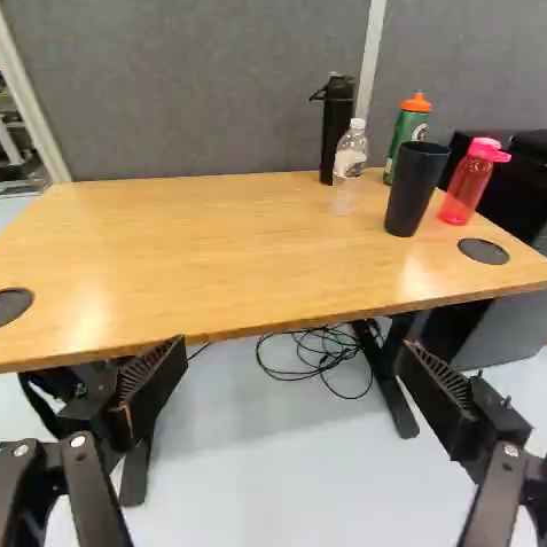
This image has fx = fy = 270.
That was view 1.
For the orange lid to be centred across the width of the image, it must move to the left.
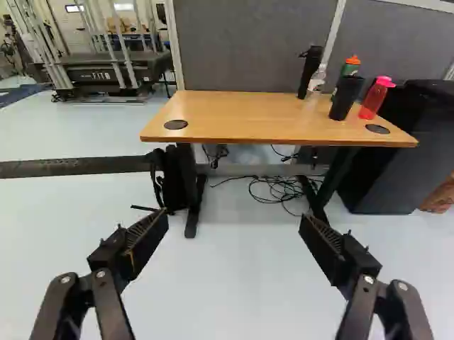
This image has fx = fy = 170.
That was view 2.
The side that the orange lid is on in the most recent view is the right.
